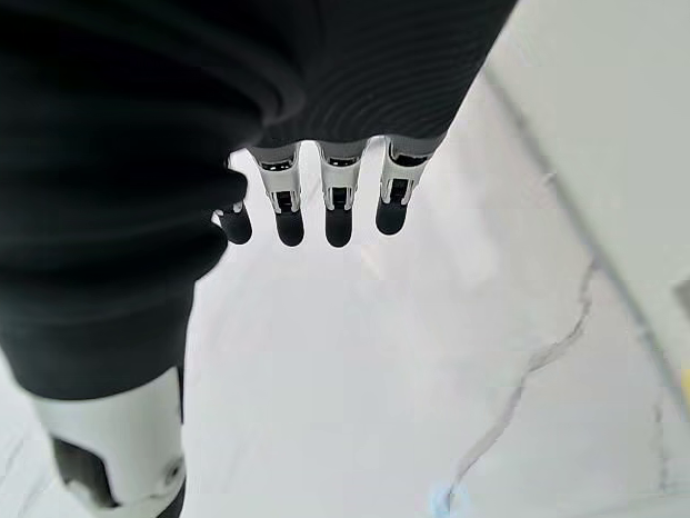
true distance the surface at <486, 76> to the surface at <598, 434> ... 55 centimetres
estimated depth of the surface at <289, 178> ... 16 centimetres
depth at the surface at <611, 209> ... 42 centimetres
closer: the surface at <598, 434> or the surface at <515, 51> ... the surface at <598, 434>
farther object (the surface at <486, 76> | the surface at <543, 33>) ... the surface at <486, 76>
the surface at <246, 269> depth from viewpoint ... 67 centimetres
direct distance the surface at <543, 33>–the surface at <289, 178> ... 44 centimetres
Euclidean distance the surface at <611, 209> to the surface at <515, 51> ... 29 centimetres
